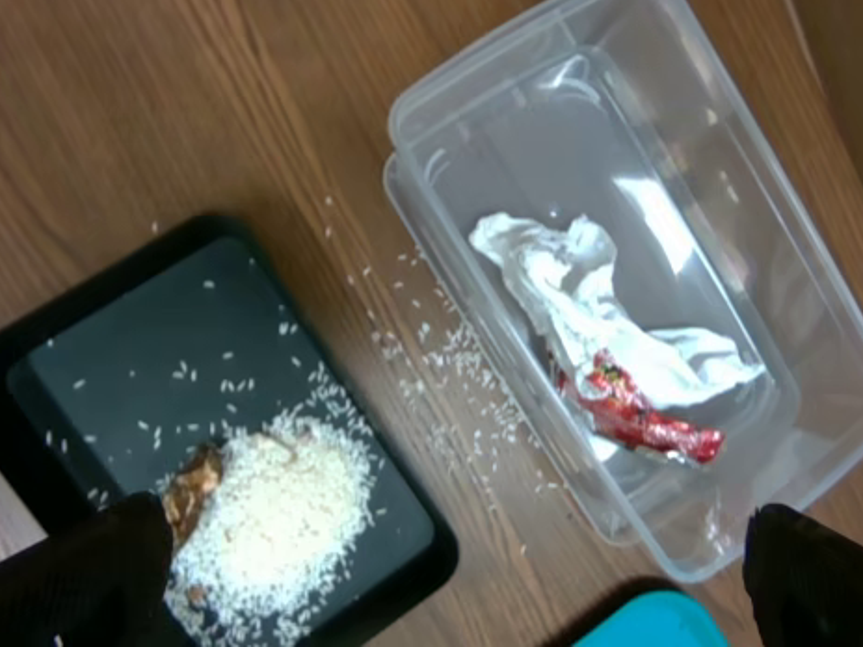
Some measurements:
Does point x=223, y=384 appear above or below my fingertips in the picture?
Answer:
above
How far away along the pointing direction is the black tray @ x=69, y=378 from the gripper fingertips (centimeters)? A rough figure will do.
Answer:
24 cm
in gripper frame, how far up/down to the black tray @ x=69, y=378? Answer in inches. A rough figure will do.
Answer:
5 in down
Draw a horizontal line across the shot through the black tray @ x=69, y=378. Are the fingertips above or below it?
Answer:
below
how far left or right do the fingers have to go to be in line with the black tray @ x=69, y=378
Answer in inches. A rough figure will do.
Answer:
10 in to the left
